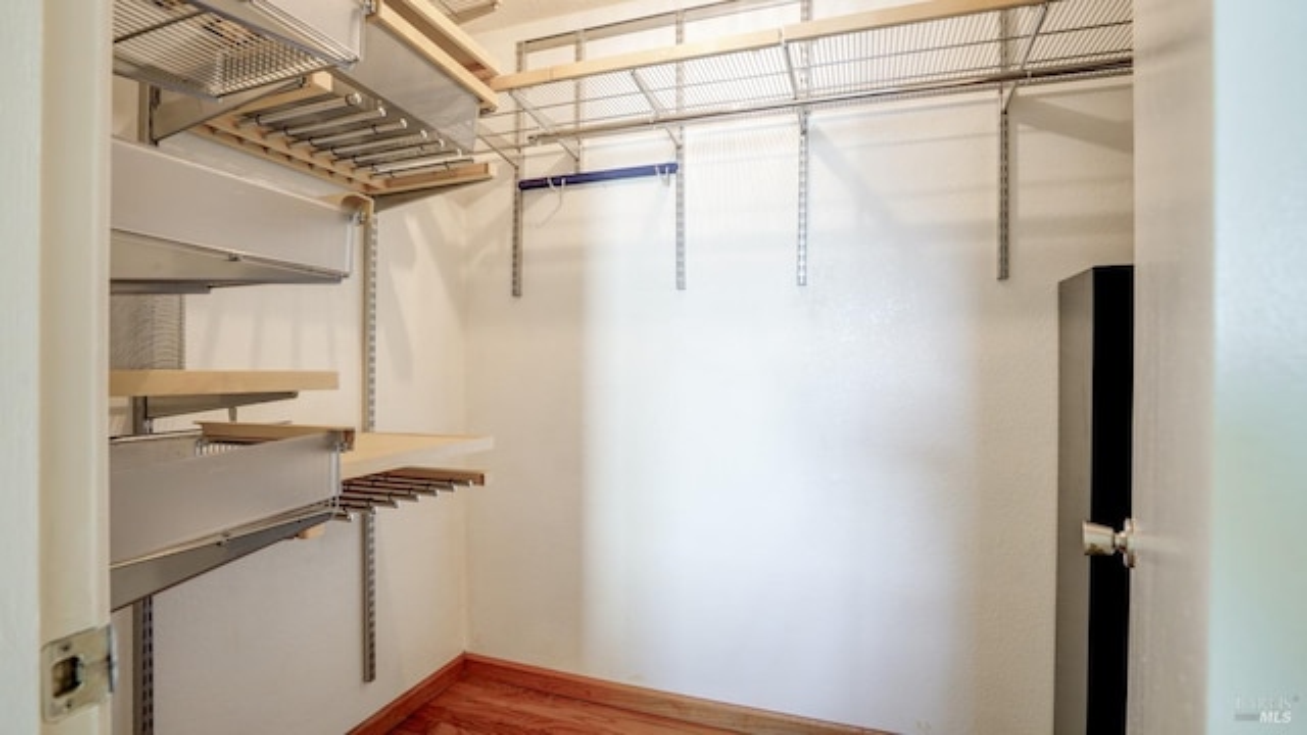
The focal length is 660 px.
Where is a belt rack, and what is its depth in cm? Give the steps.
Location: (401, 488)
Edge pixels: (340, 499), (485, 474)
Apparent span = sqrt((485 - 340)**2 + (499 - 474)**2) = 147 px
Actual span ~ 36.6 cm
Distance from the camera = focal length * actual span / apparent span = 660 * 36.6 / 147 = 164.3 cm
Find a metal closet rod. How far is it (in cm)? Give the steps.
Location: (599, 176)
Edge pixels: (517, 186), (679, 166)
Apparent span = sqrt((679 - 517)**2 + (186 - 166)**2) = 163 px
Actual span ~ 54.1 cm
Distance from the camera = focal length * actual span / apparent span = 660 * 54.1 / 163 = 219.1 cm
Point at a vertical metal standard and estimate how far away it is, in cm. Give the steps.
Location: (368, 425)
Edge pixels: (368, 678), (372, 213)
Apparent span = sqrt((372 - 368)**2 + (678 - 213)**2) = 465 px
Actual span ~ 146.1 cm
Distance from the camera = focal length * actual span / apparent span = 660 * 146.1 / 465 = 207.4 cm
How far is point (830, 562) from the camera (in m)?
2.05
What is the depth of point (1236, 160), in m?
0.66
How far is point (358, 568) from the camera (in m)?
2.04
